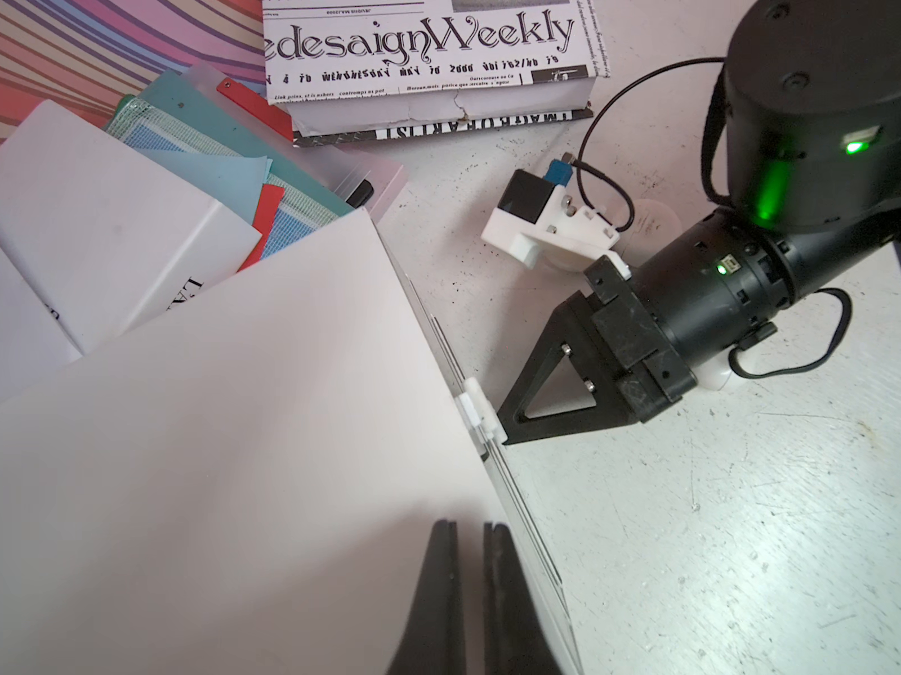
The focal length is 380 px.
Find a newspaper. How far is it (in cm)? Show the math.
Pixel: (341, 50)
Endpoints: (264, 51), (600, 34)
Size in the image = √((600 − 264)² + (51 − 34)²) = 336 px
Actual size ≈ 25.2 cm
Distance = focal length × actual size / size in the image = 380 × 25.2 / 336 = 28.5 cm
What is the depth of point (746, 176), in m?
0.144
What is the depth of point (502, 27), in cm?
29.3
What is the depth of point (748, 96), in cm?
12.0
